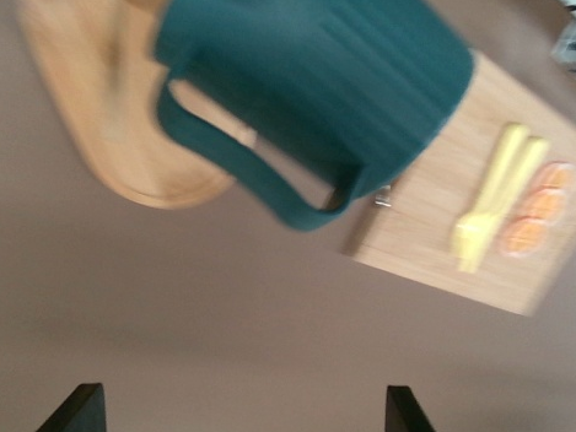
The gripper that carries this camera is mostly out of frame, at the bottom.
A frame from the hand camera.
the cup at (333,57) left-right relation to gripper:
right
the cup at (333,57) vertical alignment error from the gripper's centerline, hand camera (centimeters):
11.8 up
